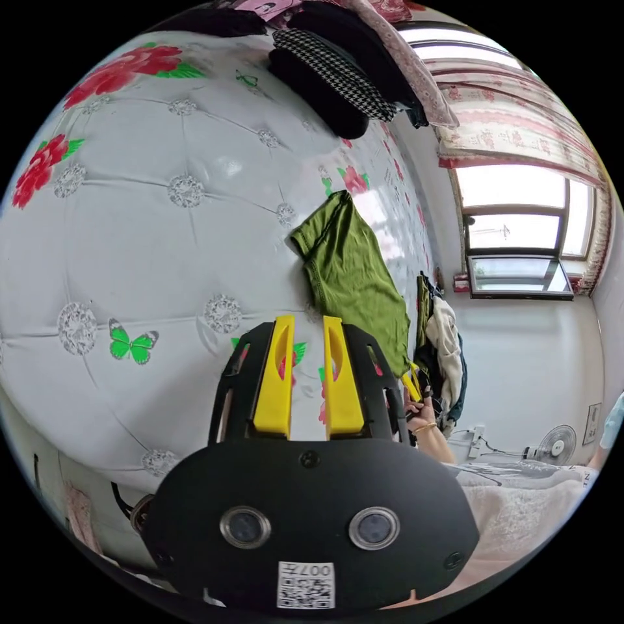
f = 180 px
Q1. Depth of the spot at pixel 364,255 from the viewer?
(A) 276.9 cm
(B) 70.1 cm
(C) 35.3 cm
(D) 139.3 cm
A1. (C)

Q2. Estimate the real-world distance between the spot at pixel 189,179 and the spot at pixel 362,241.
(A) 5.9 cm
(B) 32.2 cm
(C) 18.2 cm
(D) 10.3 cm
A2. (B)

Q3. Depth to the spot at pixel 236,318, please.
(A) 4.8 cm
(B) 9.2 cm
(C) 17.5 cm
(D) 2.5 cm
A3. (C)

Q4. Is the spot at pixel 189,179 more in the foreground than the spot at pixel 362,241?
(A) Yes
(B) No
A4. (A)

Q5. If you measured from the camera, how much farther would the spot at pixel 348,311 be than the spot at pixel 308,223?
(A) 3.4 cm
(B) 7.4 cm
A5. (B)

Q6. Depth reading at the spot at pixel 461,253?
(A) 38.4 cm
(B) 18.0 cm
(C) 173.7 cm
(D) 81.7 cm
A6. (C)

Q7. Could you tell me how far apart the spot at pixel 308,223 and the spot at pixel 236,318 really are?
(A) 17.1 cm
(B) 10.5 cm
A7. (A)

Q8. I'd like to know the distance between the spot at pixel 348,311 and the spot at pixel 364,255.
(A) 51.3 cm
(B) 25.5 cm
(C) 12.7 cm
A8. (C)

